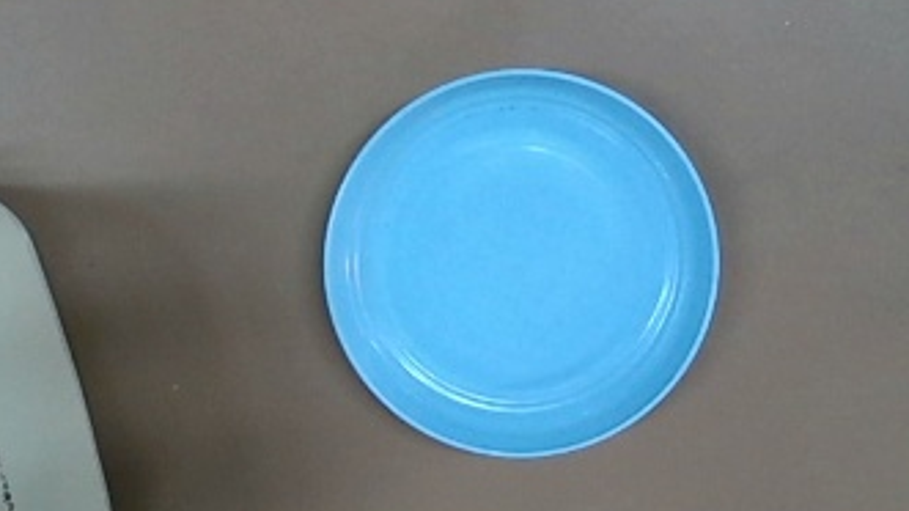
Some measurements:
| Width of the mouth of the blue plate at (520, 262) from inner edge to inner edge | 0.185 m |
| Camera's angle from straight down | 10 degrees |
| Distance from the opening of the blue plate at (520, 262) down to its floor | 0.013 m |
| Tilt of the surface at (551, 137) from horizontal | 9 degrees |
